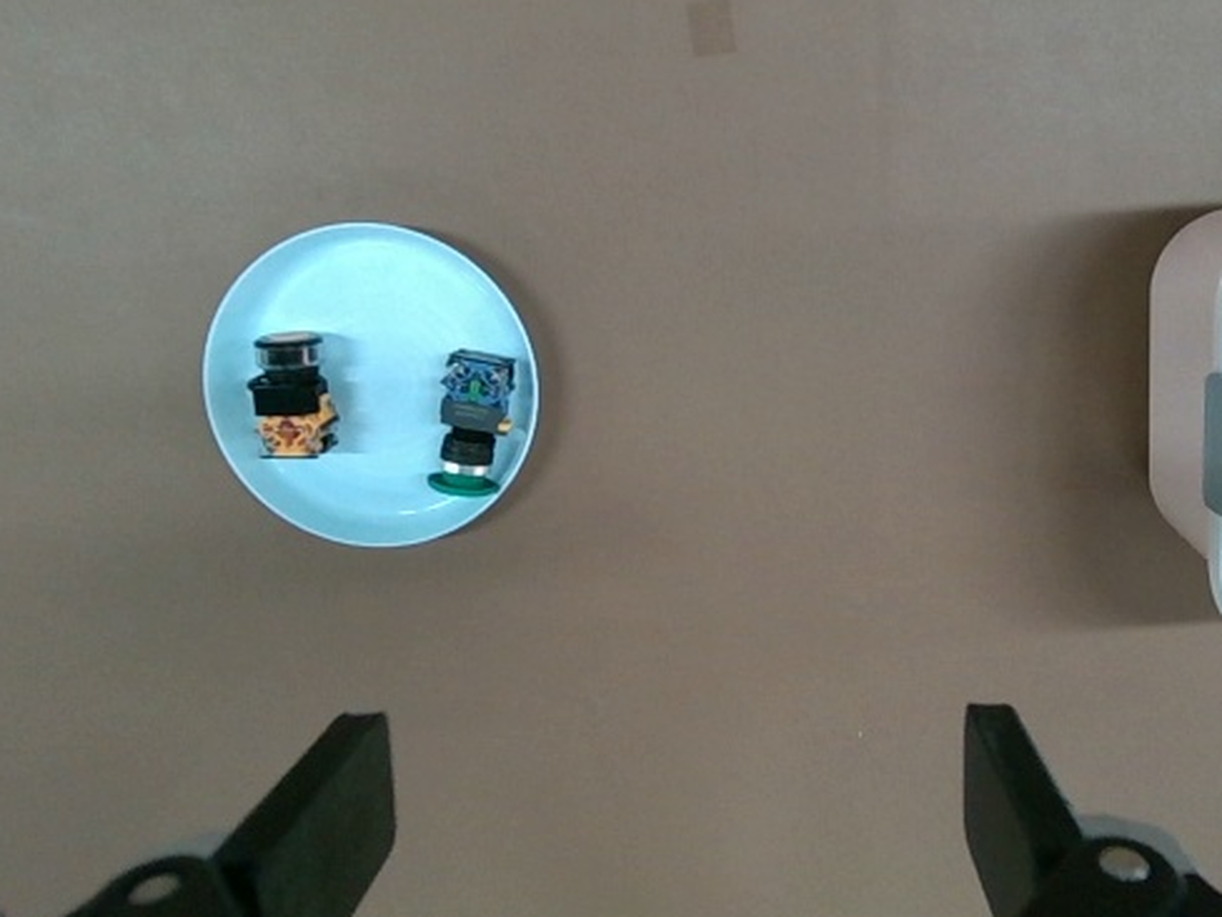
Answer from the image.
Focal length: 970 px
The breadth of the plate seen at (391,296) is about 186 mm.
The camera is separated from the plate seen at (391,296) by 550 mm.
